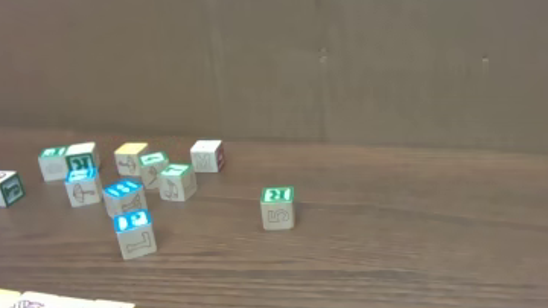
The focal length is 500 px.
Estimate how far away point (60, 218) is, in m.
0.51
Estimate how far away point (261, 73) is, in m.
0.63
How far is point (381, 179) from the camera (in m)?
0.55
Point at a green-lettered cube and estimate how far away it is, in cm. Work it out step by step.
Pixel: (277, 195)
Edge pixels: (276, 189), (278, 230)
Size in pixels = √((278 − 276)² + (230 − 189)²) = 41 px
Actual size ≈ 3.9 cm
Distance = focal length × actual size ÷ size in pixels = 500 × 3.9 ÷ 41 = 47.6 cm
